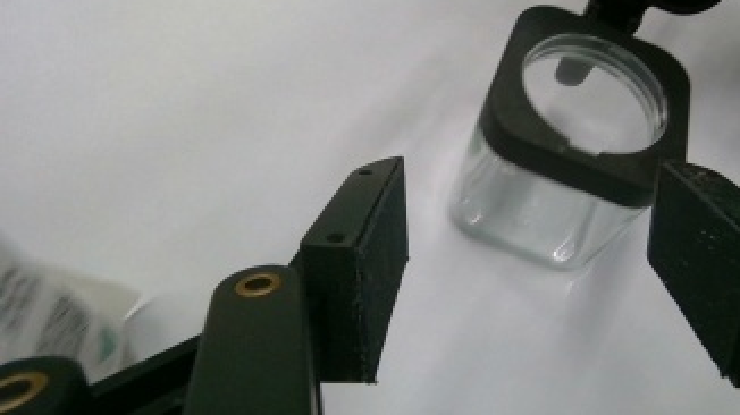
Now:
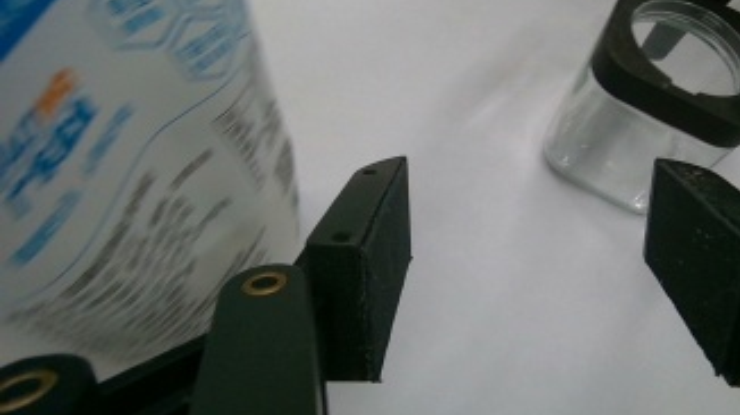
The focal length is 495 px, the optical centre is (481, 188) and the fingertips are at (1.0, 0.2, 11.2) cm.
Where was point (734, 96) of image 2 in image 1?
[643, 150]
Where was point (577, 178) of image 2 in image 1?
[489, 234]
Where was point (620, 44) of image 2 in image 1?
[508, 102]
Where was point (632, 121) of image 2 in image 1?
[535, 182]
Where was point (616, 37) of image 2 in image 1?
[502, 94]
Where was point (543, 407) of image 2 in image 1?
out of view
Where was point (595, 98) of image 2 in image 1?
[492, 161]
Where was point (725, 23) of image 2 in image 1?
[633, 57]
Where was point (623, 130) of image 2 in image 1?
[528, 189]
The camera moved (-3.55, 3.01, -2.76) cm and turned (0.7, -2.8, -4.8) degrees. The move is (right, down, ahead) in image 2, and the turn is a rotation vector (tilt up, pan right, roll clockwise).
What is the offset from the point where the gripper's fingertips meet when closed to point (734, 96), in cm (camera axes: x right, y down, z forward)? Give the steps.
In image 1: (643, 150)
Lens distortion: small
With the camera's turn undone = (643, 150) rotated by (-0.7, 2.8, 4.8) degrees = (673, 170)
Shift in y = 170 − 96 = 74 px
Pixels from centre = 170 − 188 = -18 px
Depth = (focal length × move down − pixels from centre × move ahead) / shift = (495 × 3.01 − (-18) × (-2.76)) / 74 = (1489.95 − 49.68) / 74 = 1440.27 / 74 = 19.5 cm
Right of the camera = (x − centre x) × depth / focal length = (734 − 481) × 19.5 / 495 = 10.0 cm
Down from the camera = (y − centre y) × depth / focal length = (96 − 188) × 19.5 / 495 = -3.6 cm
From the fingertips = (right, down, depth) − fingertips = (10.0, -3.6, 19.5) − (1.0, 0.2, 11.2) = (9.0, -3.8, 8.3) cm
Between the fingers? no
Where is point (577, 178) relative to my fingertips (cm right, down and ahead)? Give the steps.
In image 1: (489, 234)
Lens distortion: small
With the camera's turn undone = (489, 234) rotated by (-0.7, 2.8, 4.8) degrees = (509, 242)
Shift in x = 509 − 577 = -68 px
Pixels from centre = 509 − 481 = 28 px
Depth = (focal length × move right − pixels from centre × move ahead) / shift = (495 × (-3.55) − 28 × (-2.76)) / (-68) = (-1757.25 − (-77.28)) / (-68) = -1679.97 / (-68) = 24.7 cm
Right of the camera = (x − centre x) × depth / focal length = (577 − 481) × 24.7 / 495 = 4.8 cm
Down from the camera = (y − centre y) × depth / focal length = (178 − 188) × 24.7 / 495 = -0.5 cm
From the fingertips = (right, down, depth) − fingertips = (4.8, -0.5, 24.7) − (1.0, 0.2, 11.2) = (3.8, -0.7, 13.5) cm
Between the fingers? no
